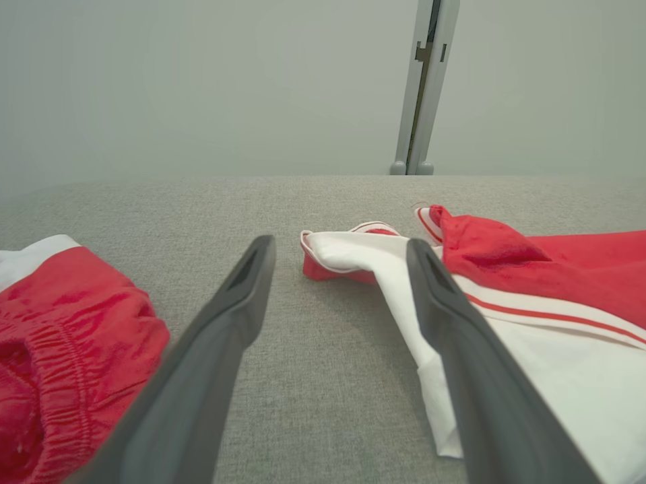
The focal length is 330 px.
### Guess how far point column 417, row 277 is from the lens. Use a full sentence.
The depth of point column 417, row 277 is 3.7 inches.

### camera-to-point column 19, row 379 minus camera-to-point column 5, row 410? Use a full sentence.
Point column 19, row 379 sits deeper in the scene than point column 5, row 410, by 0.8 inches.

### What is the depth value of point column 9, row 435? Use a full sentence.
Along the camera's viewing axis, point column 9, row 435 is 4.9 inches out.

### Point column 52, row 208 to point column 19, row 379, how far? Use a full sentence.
Measured in 3D, the distance from point column 52, row 208 to point column 19, row 379 is 10.0 inches.

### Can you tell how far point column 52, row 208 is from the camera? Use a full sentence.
Point column 52, row 208 has a depth from the camera of 13.2 inches.

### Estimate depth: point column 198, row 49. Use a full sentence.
The image puts point column 198, row 49 at a depth of 24.4 inches.

